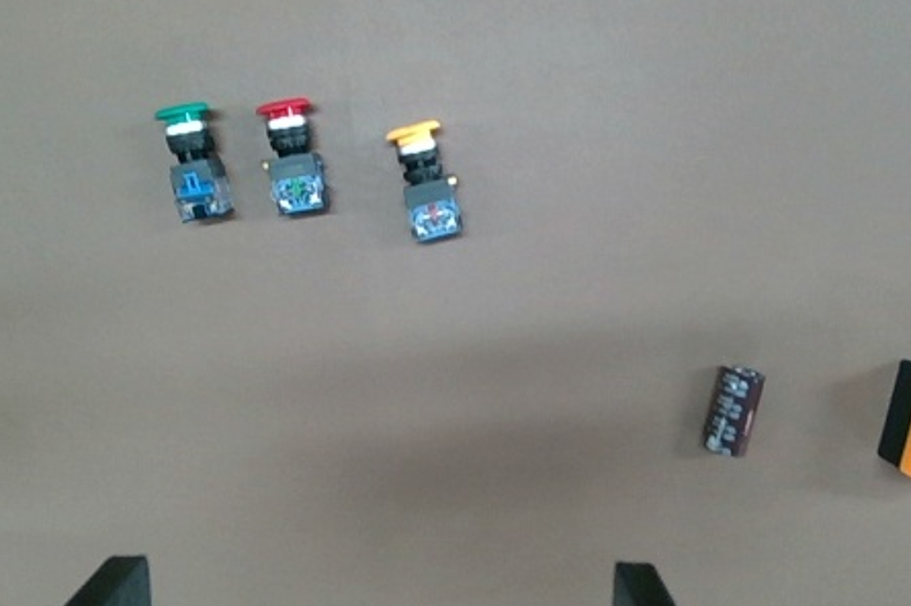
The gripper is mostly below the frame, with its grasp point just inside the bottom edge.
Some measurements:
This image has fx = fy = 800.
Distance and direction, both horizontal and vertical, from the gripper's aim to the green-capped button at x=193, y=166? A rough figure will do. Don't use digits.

Left by sixteen centimetres; up by ten centimetres.

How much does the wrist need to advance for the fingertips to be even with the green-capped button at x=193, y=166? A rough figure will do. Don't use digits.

Forty centimetres.

